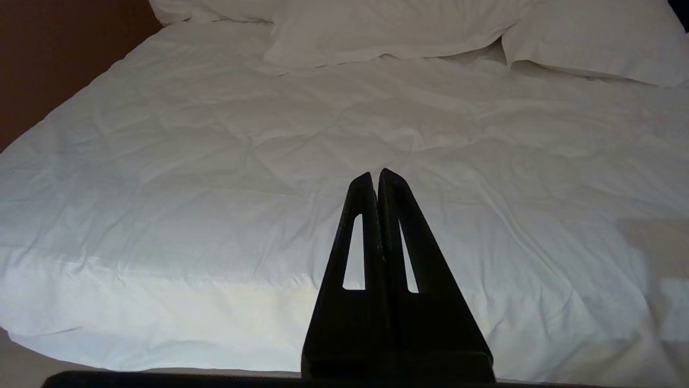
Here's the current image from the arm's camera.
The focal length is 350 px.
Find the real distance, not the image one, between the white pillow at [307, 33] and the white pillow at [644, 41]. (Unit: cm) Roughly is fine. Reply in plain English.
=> It's about 78 cm.
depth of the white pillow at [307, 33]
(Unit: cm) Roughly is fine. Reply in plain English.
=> 91 cm.
